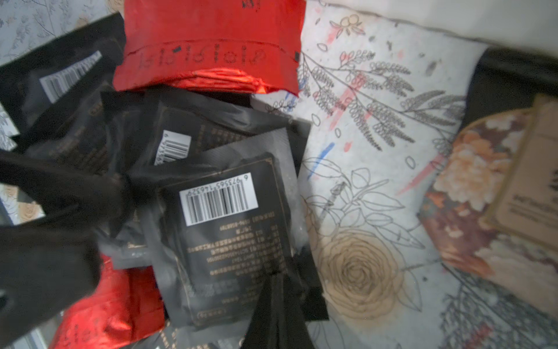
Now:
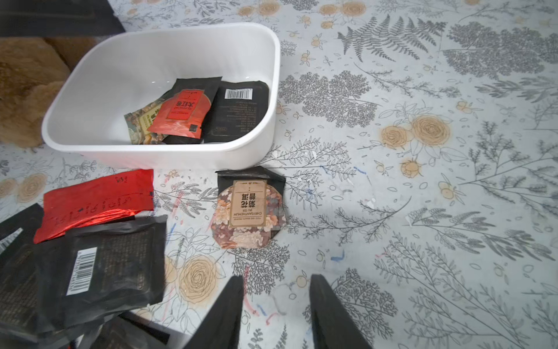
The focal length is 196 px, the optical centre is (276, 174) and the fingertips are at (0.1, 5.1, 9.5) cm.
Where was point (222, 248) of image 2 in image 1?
[433, 252]
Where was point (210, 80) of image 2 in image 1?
out of view
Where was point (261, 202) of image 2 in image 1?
out of view
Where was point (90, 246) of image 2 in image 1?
[182, 130]
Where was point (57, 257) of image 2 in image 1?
[133, 128]
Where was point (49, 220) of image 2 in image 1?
[131, 54]
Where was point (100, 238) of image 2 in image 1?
[197, 122]
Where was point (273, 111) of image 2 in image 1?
out of view
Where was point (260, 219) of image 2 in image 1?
out of view
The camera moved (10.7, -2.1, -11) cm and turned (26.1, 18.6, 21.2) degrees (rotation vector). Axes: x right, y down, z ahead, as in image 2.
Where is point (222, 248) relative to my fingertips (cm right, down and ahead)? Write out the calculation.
Match in image 1: (433, 252)
Lens distortion: small
With the camera's turn undone = (433, 252) rotated by (-26.1, -18.6, -21.2) degrees = (403, 289)
Shift in x = 403 − 222 = 181 px
Pixels from centre = 403 − 276 = 127 px
Depth = (focal length × move right − pixels from centre × move ahead) / shift = (196 × 10.7 − 127 × (-11)) / 181 = (2097.2 − (-1397)) / 181 = 3494.2 / 181 = 19.3 cm
Right of the camera ≈ -5.4 cm
Down from the camera ≈ 6.8 cm
Offset = (right, down, depth) − fingertips = (-5.4, 6.8, 19.3) − (0.1, 5.1, 9.5) = (-5.5, 1.7, 9.8) cm
Is that point where the fingertips would close? no
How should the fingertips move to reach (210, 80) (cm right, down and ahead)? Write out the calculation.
Match in image 1: out of view, so can't triangulate
Depth by eye ≈ 26.4 cm
Right of the camera ≈ -8.9 cm
Down from the camera ≈ -11.8 cm
Offset = (right, down, depth) − fingertips = (-8.9, -11.8, 26.4) − (0.1, 5.1, 9.5) = (-9.0, -16.9, 16.9) cm
Is that point where the fingertips would close? no
